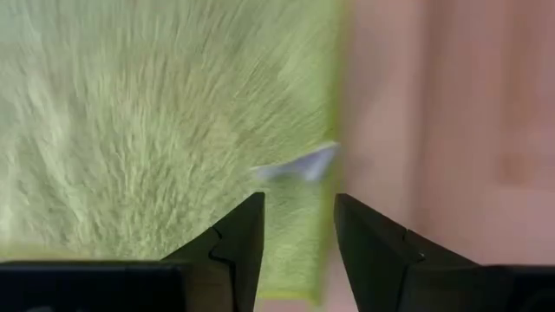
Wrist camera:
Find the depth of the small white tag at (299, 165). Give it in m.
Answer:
About 0.126 metres
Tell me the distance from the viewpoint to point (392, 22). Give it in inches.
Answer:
About 5.0 inches
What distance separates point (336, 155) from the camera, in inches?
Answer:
About 4.9 inches
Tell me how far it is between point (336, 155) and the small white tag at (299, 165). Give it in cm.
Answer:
About 1.7 centimetres
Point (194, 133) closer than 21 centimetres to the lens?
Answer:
Yes
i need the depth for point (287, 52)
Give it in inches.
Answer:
About 5.0 inches
